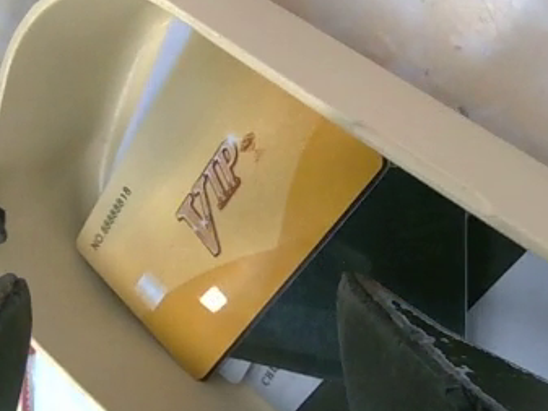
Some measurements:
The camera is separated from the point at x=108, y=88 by 7.2 inches.
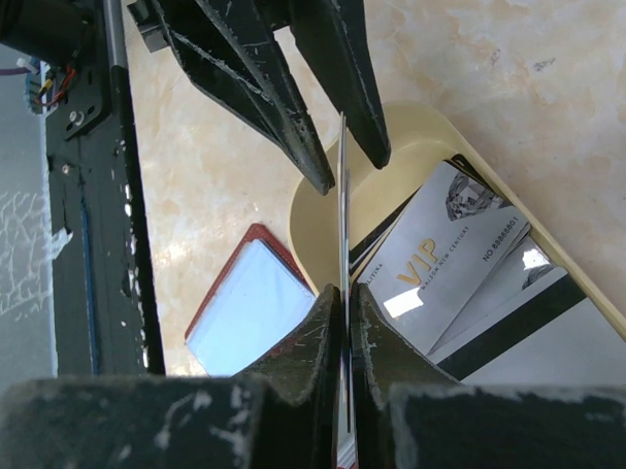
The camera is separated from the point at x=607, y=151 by 7.4 inches.
